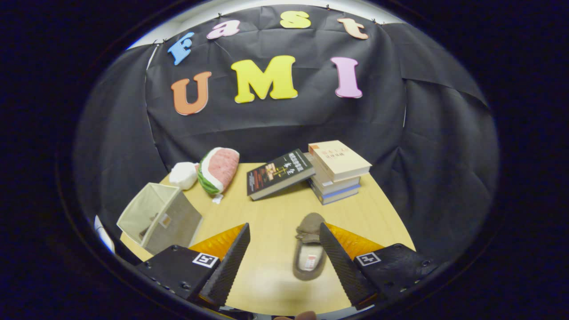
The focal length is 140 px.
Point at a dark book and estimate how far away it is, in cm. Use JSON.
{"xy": [279, 173], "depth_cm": 52.5}
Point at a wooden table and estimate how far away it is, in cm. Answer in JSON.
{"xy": [275, 213], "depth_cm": 44.9}
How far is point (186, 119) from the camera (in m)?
0.719
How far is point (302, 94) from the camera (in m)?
0.687
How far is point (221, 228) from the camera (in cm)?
36.9
